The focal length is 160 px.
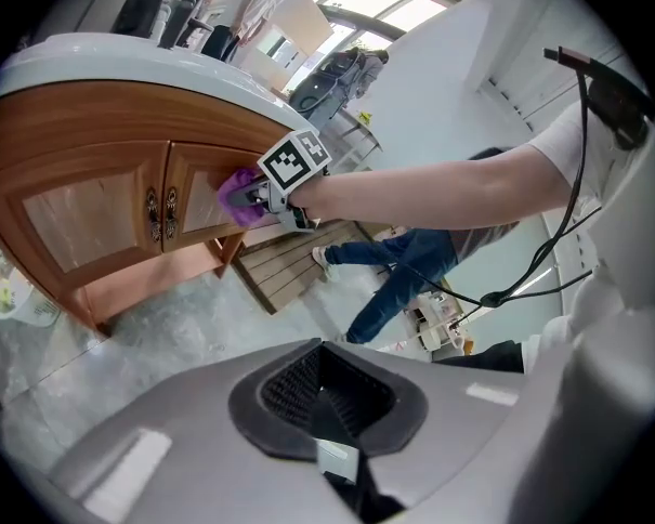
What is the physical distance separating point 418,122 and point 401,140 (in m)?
0.364

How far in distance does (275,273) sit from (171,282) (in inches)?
21.93

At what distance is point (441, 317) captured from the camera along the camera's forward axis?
2.249 m

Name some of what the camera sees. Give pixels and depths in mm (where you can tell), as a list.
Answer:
- white bucket (7, 295)
- cloth (232, 186): 272 mm

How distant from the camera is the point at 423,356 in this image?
6.861 feet

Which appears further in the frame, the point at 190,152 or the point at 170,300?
the point at 170,300

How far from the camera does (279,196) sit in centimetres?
23.3

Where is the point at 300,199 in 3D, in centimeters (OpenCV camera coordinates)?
(-4.2, -9.9, 24.6)

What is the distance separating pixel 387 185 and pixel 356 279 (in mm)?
1703

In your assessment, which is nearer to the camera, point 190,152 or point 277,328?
point 190,152

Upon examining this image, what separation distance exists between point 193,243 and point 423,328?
9.792ft

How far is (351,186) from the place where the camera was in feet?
0.707

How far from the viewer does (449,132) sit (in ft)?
5.156

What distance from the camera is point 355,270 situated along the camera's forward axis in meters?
1.950

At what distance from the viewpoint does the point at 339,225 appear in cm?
202.7

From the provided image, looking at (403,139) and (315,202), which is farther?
(403,139)

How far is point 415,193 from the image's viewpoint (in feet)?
0.614

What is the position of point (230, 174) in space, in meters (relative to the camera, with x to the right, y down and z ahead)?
(-0.214, -0.195, 0.302)
